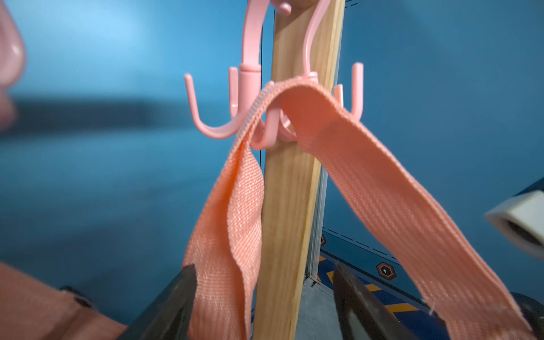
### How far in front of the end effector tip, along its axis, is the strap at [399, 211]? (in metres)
0.019 metres

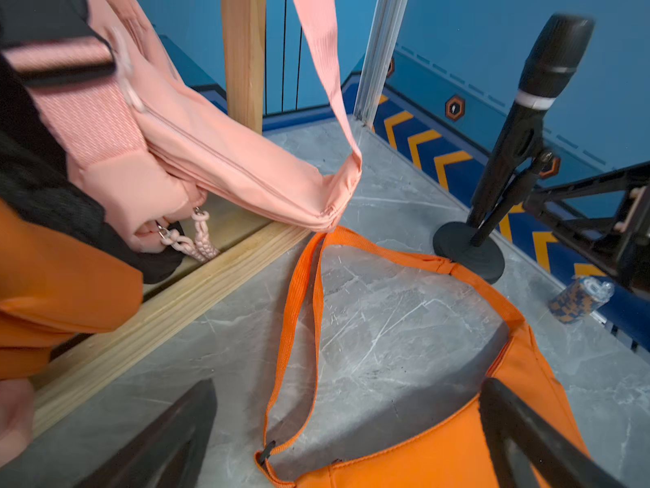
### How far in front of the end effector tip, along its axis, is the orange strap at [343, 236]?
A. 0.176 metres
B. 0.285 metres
B

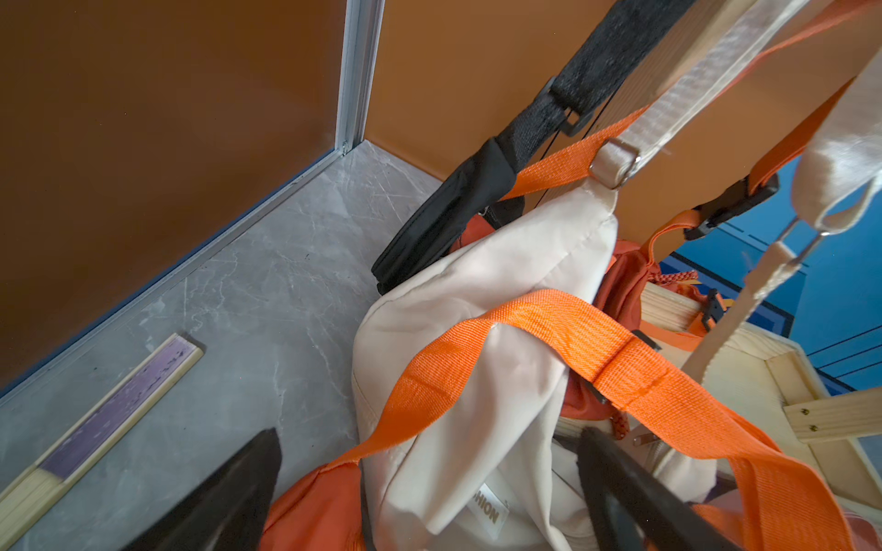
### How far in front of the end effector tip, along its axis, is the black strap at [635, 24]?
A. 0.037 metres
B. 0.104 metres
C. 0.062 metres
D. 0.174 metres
B

